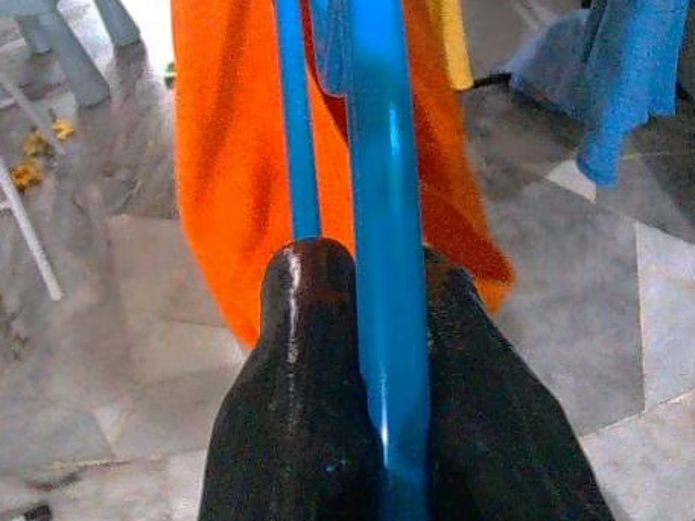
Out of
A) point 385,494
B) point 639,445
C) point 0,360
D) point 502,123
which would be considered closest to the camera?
point 385,494

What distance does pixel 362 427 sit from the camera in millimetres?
63

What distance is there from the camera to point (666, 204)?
103.6cm

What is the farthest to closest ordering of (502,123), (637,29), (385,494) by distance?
(502,123) > (637,29) > (385,494)

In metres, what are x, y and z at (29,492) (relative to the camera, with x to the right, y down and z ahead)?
(-0.438, 0.320, 0.866)

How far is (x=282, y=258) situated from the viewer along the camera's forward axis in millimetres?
83

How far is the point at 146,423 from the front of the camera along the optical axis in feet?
2.977

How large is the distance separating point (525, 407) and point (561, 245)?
100.6 centimetres

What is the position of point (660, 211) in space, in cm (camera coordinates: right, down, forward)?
(50.6, -8.0, 103.0)

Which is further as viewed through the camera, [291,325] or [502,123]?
[502,123]

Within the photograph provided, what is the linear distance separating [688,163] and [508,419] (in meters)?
1.176

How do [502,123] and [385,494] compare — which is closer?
[385,494]

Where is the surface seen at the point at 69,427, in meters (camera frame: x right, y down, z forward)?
(-0.405, 0.243, 0.913)

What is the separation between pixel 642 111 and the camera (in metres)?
0.730

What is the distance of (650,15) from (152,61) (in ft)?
3.794

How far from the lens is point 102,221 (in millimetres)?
1148

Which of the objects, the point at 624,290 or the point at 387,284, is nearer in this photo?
the point at 387,284

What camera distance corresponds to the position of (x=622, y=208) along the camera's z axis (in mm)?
1044

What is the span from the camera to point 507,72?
1.229 metres

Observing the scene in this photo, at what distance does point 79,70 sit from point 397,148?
57.07 inches

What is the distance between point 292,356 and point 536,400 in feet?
0.085

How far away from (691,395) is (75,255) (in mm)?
987

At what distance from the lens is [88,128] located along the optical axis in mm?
1330
